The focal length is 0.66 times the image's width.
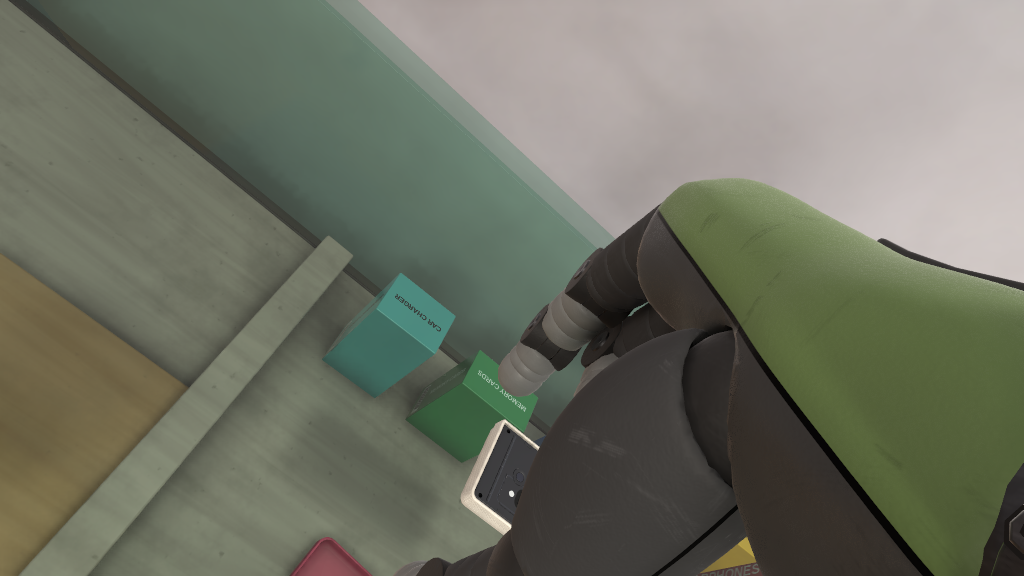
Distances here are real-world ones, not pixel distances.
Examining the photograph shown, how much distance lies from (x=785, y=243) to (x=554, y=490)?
0.155ft

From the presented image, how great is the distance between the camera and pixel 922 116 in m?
0.45

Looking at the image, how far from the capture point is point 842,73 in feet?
1.48

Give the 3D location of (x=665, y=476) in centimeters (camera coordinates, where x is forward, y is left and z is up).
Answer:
(8.6, -2.0, -2.4)

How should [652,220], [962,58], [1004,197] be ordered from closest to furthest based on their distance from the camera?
[652,220] < [962,58] < [1004,197]

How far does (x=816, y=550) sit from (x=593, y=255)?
4.89 inches

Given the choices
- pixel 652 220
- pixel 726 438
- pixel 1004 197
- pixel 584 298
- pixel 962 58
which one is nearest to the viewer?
pixel 726 438

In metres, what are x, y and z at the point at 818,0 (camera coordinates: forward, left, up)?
(0.427, -0.193, 0.181)

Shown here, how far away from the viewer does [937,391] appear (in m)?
0.06

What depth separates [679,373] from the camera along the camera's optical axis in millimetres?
89

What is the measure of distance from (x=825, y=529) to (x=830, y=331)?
0.02 m

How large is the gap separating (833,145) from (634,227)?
395mm

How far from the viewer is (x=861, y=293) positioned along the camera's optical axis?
0.07m

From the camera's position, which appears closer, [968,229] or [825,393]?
[825,393]

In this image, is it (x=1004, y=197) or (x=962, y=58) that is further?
(x=1004, y=197)

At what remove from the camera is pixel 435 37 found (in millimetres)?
535

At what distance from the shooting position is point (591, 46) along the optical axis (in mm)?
496

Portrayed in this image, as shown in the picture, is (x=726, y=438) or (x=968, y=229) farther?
(x=968, y=229)

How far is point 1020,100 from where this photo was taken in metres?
0.42

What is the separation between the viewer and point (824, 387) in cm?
6.8

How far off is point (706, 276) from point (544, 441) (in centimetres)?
3.5

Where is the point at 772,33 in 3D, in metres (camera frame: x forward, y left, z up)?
(0.449, -0.172, 0.168)
